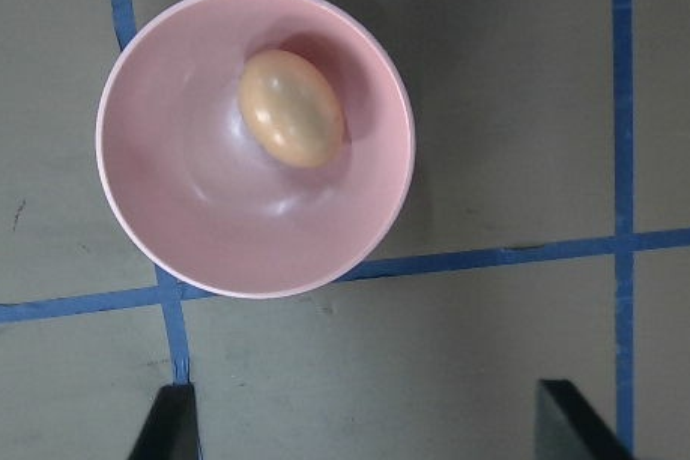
### down or up in the image to keep the gripper away from the tan egg?
[a] up [b] down
b

### Is the end effector positioned to the left of the small pink bowl seen at (245,226)?
[a] Yes [b] No
b

### As pictured, are the gripper fingers to the right or the left of the tan egg?
[a] left [b] right
b

### The tan egg won't move. To reach it, does the small pink bowl seen at (245,226) go up or down in the image?
[a] down [b] up
b

